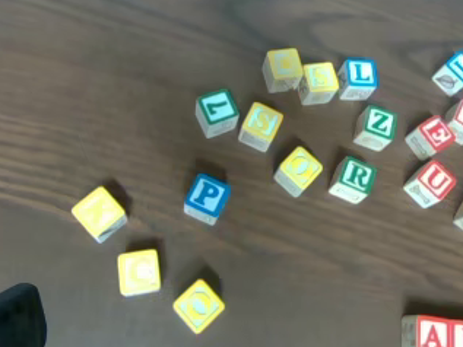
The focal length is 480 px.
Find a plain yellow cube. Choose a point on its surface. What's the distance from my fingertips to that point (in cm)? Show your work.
Where the fingertips would meet: pixel (264, 312), depth ≈ 9.5 cm
Plain yellow cube: pixel (138, 263), depth ≈ 36.4 cm
Forward = object depth − fingertip depth = 36.4 − 9.5 = 26.9 cm
Right of the fingertips ≈ -10.0 cm
Down from the fingertips ≈ 5.8 cm
Total distance = √(forward² + right² + down²) = √(26.9² + (-10.0)² + 5.8²) = 29.3 cm
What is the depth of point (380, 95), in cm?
49.8
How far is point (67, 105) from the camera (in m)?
0.431
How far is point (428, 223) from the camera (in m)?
0.456
